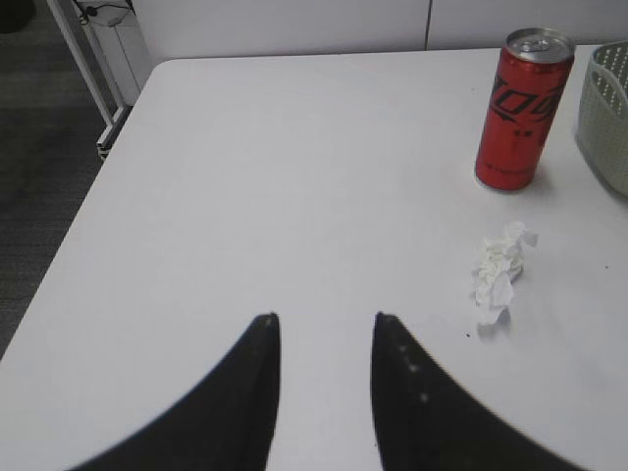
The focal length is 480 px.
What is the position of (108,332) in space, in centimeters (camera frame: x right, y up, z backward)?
(-16.8, -9.2, -39.8)

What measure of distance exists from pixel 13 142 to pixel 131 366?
6.065 feet

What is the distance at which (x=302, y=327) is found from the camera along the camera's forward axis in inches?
15.05

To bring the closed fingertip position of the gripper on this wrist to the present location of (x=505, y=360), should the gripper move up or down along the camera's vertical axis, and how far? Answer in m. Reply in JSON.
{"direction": "down", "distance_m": 0.066}

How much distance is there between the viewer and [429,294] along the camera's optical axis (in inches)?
15.44

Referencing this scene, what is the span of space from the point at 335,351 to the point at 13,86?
7.737 feet

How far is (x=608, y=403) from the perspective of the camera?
32.4 cm

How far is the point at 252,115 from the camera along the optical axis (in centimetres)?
58.4

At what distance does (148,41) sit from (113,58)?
1001 mm

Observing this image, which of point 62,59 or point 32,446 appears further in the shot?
point 62,59

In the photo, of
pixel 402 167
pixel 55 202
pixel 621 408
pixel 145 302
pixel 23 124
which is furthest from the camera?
pixel 23 124

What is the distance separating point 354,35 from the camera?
0.658 meters

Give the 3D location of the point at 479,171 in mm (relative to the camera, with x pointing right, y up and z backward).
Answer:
(160, 47, -470)

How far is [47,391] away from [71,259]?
12.8 cm

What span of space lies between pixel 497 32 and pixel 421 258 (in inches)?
15.32

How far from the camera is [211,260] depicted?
1.434 feet

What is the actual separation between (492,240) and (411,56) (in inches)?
13.29

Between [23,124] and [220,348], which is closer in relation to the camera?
[220,348]

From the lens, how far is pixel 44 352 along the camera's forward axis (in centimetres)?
39.0

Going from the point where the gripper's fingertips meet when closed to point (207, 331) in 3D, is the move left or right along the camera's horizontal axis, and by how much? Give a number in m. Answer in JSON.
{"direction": "left", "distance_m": 0.088}

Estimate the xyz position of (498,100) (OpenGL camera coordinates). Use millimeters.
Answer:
(157, 101, -411)

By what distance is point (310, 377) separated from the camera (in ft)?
1.166

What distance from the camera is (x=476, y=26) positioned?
637 millimetres

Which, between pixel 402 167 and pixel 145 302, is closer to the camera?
pixel 145 302

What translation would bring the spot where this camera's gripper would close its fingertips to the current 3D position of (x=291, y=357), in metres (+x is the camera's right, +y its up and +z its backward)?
(-0.020, -0.070, -0.247)

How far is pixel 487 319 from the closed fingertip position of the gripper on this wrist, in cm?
27.6

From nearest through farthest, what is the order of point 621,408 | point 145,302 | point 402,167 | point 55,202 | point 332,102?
point 621,408, point 145,302, point 402,167, point 332,102, point 55,202
